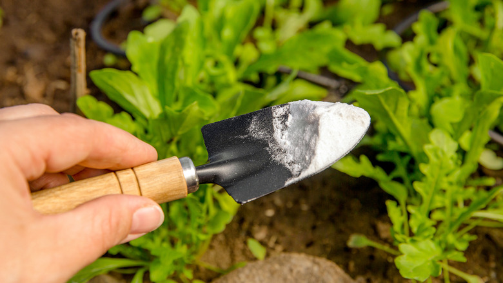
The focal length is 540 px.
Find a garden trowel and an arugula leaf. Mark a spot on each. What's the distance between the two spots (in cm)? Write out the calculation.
Garden trowel: pixel (233, 157), depth ≈ 31.7 cm
Arugula leaf: pixel (301, 51), depth ≈ 45.0 cm
Difference across the image ≈ 9.9 cm
Depth difference = 45.0 - 31.7 = 13.3 cm
Distance = sqrt(difference across the image^2 + depth difference^2) = sqrt(9.9^2 + 13.3^2) = 16.6 cm
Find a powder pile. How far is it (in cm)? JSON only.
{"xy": [313, 135], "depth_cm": 30.0}
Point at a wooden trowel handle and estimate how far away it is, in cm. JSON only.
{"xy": [123, 183], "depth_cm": 28.7}
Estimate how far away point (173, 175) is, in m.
0.292
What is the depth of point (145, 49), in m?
0.412
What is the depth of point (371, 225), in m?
0.416
